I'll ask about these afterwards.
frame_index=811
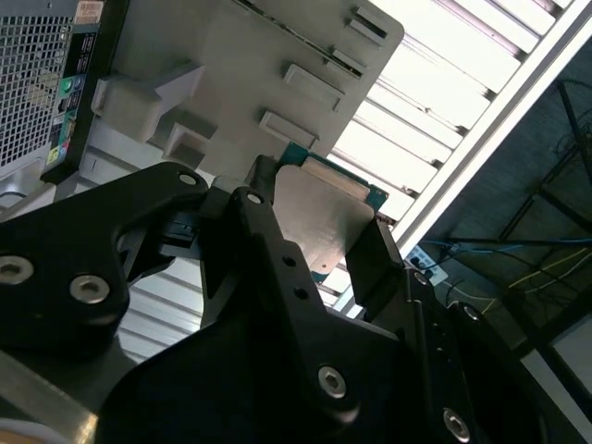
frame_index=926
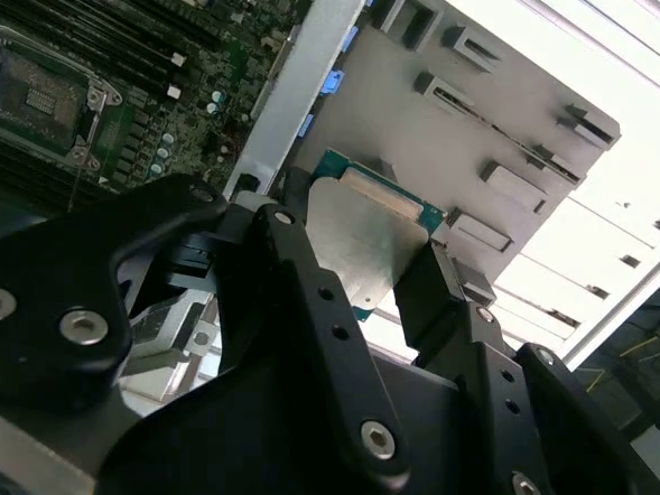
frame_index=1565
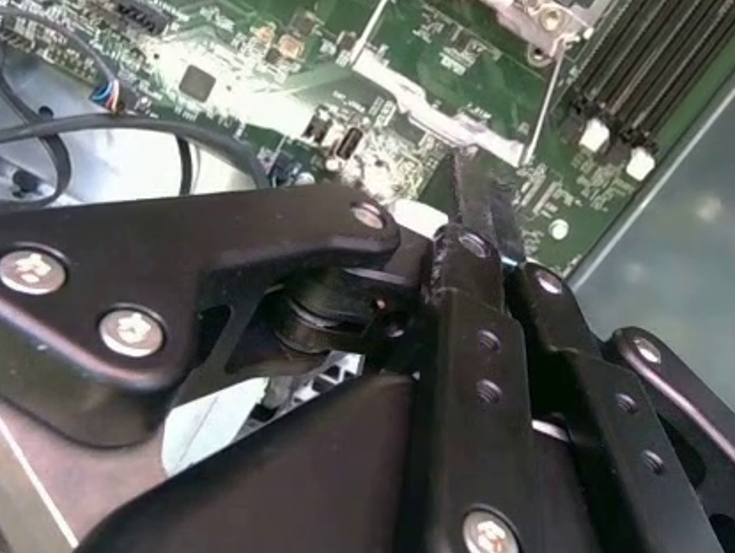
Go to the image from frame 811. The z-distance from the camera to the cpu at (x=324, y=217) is 5.6 in.
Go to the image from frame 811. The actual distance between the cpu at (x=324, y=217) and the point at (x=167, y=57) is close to 10.5 in.
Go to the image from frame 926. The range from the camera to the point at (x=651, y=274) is 16.4 in.
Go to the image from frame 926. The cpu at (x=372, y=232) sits 5.6 in from the camera.
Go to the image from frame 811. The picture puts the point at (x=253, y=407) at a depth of 2.4 in.
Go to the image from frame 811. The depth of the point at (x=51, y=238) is 2.6 in.
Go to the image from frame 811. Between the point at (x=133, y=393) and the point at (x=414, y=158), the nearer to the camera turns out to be the point at (x=133, y=393).
